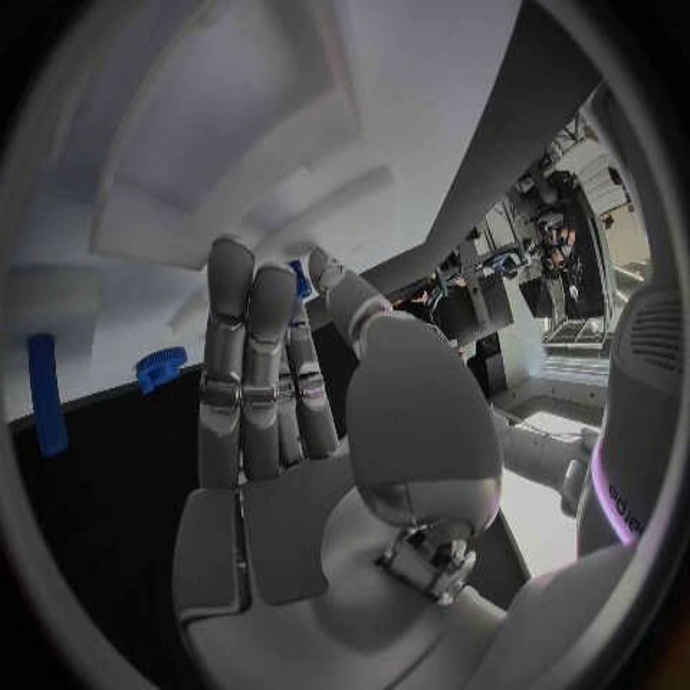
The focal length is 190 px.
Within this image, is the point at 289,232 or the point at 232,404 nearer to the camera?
the point at 232,404

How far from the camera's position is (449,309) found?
3.825ft

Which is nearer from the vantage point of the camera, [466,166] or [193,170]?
[193,170]

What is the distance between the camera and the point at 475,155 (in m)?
0.087

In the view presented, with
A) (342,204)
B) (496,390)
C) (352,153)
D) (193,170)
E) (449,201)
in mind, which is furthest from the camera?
(496,390)

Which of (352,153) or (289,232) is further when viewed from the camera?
(289,232)

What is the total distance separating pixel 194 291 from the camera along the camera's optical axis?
0.337 ft

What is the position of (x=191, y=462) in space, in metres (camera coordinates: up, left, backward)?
(-0.221, 0.344, -0.344)

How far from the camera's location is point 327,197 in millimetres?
88

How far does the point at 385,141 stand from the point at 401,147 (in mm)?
11

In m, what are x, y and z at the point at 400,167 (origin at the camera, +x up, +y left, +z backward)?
(0.074, -0.032, -0.082)

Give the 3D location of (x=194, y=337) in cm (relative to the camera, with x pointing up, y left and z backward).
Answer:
(0.6, 15.4, -17.3)

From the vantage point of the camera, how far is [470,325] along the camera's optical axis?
1089 millimetres

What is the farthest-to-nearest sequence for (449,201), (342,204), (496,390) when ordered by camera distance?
1. (496,390)
2. (449,201)
3. (342,204)

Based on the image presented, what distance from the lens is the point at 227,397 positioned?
0.072 meters

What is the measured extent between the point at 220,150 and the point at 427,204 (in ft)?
0.474

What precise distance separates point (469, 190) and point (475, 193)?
14 mm

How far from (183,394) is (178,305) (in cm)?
36.4

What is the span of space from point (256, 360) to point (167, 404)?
411mm

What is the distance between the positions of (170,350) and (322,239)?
0.184 metres

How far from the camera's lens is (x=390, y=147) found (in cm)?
6.8

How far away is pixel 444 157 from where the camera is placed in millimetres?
80

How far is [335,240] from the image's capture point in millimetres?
131
